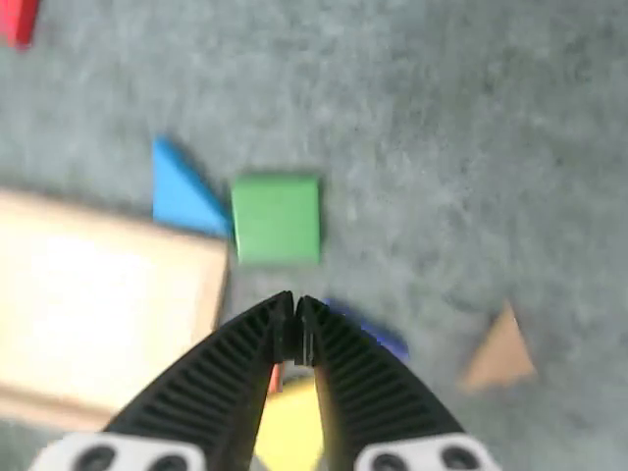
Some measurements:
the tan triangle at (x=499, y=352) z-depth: 20.3 cm.
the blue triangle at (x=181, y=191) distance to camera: 18.0 cm.
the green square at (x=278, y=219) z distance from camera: 18.3 cm.
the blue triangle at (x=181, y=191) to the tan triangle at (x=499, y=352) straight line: 15.8 cm.
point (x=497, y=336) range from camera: 20.1 cm.
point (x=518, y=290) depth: 20.0 cm.
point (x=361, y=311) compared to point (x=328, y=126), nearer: Point (x=328, y=126).
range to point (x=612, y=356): 21.2 cm.
